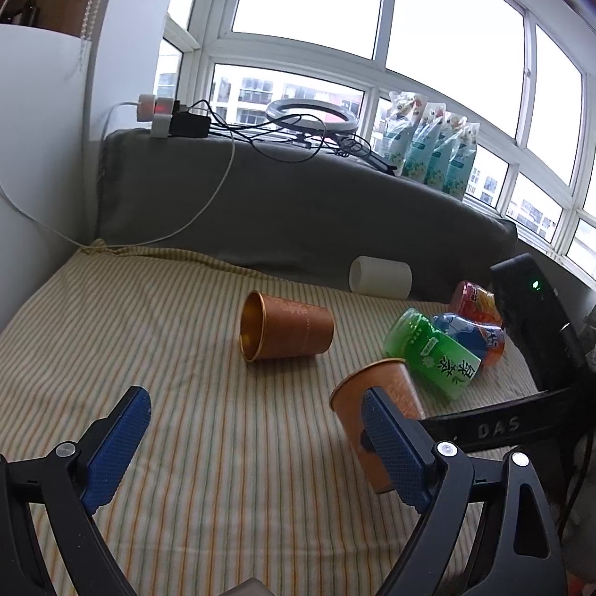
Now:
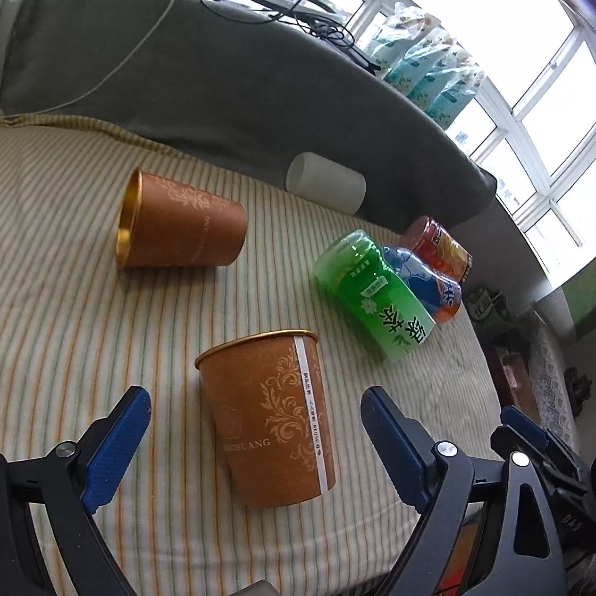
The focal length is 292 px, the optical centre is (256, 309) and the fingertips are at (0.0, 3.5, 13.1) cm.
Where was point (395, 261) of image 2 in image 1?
[443, 324]
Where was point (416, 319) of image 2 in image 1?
[465, 361]
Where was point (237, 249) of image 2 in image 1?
[329, 340]
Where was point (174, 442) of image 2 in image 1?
[306, 470]
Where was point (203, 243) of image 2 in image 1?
[307, 338]
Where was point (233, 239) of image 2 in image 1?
[326, 333]
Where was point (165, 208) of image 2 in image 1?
[281, 316]
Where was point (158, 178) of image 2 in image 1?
[270, 297]
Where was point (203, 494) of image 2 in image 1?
[329, 503]
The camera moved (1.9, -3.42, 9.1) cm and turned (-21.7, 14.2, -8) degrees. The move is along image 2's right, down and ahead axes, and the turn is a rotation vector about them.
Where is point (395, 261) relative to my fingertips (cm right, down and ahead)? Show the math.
Match in image 1: (443, 324)
Lens distortion: too large to triangulate
Estimated depth: about 28.1 cm
Right of the camera: about 14.8 cm
Down from the camera: about -5.1 cm
Offset = (right, down, depth) - fingertips = (14.8, -5.1, 28.1) - (0.0, 3.5, 13.1) = (14.8, -8.6, 15.0) cm
If I closed now, would that point be between the fingertips? no
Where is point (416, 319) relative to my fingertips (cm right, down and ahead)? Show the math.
Match in image 1: (465, 361)
Lens distortion: too large to triangulate
Estimated depth: about 23.1 cm
Right of the camera: about 14.3 cm
Down from the camera: about 0.9 cm
Offset = (right, down, depth) - fingertips = (14.3, 0.9, 23.1) - (0.0, 3.5, 13.1) = (14.3, -2.6, 10.0) cm
If I closed now, would that point be between the fingertips? no
